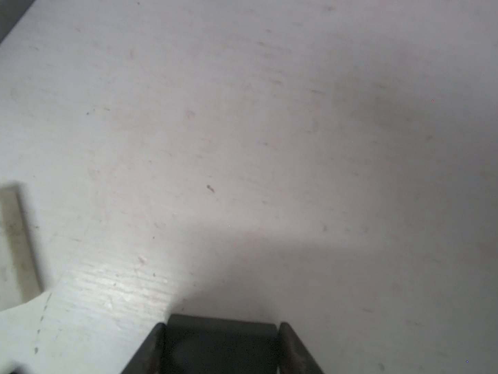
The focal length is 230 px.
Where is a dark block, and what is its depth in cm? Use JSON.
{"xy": [219, 354], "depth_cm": 8.4}
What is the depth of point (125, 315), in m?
0.100
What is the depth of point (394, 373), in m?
0.095
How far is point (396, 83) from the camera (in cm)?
9.1
